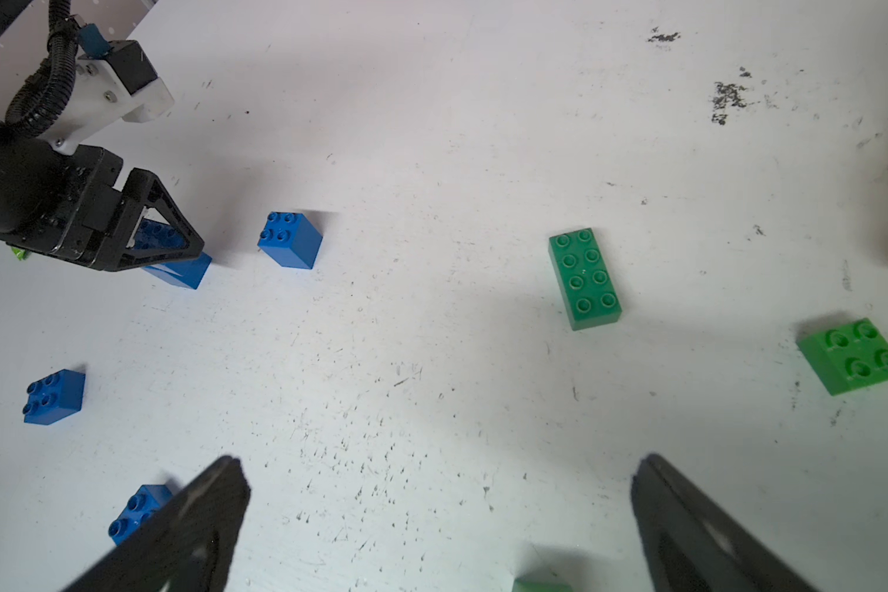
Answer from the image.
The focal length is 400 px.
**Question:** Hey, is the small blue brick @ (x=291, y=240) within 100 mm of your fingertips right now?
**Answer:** No

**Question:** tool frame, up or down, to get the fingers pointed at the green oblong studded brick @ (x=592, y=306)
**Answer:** down

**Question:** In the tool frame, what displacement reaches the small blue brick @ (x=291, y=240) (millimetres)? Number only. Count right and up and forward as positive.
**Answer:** (-124, -51, 230)

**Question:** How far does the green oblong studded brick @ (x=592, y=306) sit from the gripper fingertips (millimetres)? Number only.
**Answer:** 202

